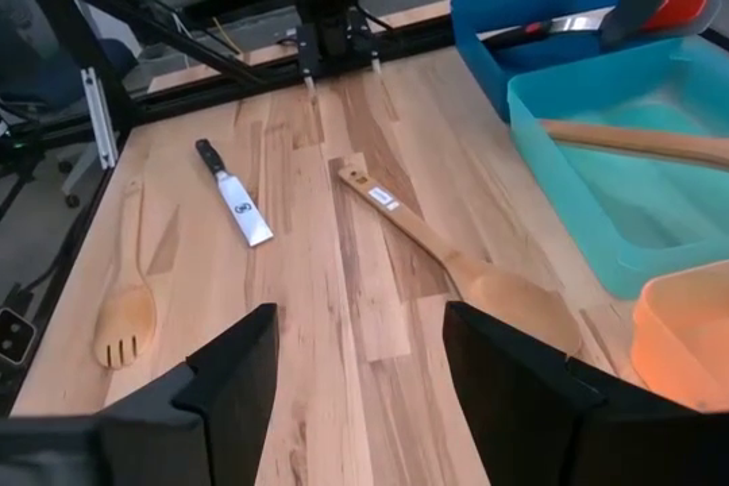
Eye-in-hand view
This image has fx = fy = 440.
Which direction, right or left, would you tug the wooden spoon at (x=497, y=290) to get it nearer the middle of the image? Left
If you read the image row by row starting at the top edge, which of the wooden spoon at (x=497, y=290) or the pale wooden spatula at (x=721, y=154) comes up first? The pale wooden spatula
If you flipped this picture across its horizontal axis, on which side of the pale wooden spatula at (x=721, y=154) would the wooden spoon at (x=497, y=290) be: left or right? Left
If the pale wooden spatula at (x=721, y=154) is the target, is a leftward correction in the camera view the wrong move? Yes
